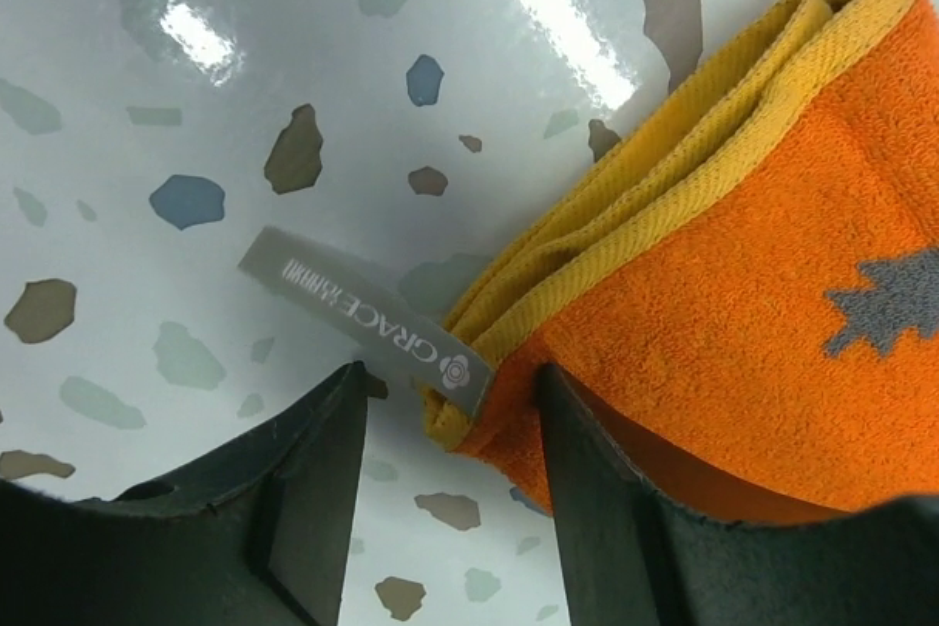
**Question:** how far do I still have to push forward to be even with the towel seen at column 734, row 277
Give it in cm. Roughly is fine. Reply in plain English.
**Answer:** Along the tool axis, the towel seen at column 734, row 277 sits beyond the tool tip by 1 cm.

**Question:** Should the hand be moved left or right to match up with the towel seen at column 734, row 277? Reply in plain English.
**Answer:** From the hand's current position, the towel seen at column 734, row 277 is to the right.

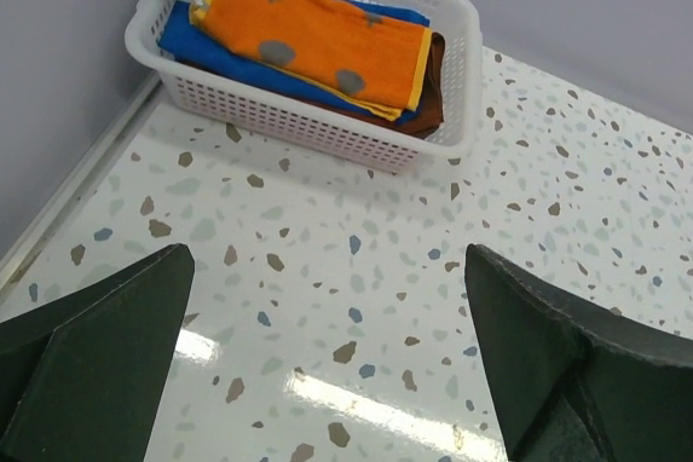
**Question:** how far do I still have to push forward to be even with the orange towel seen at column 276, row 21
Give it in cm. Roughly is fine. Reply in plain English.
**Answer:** Along the tool axis, the orange towel seen at column 276, row 21 sits beyond the tool tip by 39 cm.

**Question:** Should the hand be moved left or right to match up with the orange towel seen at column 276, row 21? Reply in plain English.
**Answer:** From the hand's current position, the orange towel seen at column 276, row 21 is to the left.

